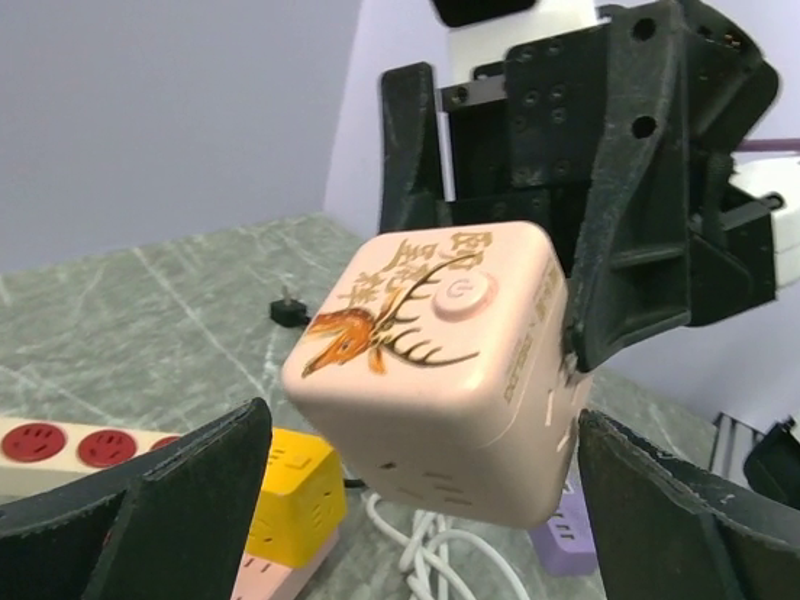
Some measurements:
Figure out whether the pink power strip seen at (x=32, y=457) lies left or right of the hand. Reply in plain English.
Left, as far as I can tell.

how far sideways is the yellow plug seen at (x=303, y=500) from the tool tip
Reply in plain English.
It comes to 3.1 inches to the left.

Still short of the yellow plug seen at (x=303, y=500) after the jaws advance 2 inches straight ahead?
Yes

Is the pink power strip seen at (x=32, y=457) beyond where the jaws end up after a 1.5 inches advance along their pointing direction?
Yes

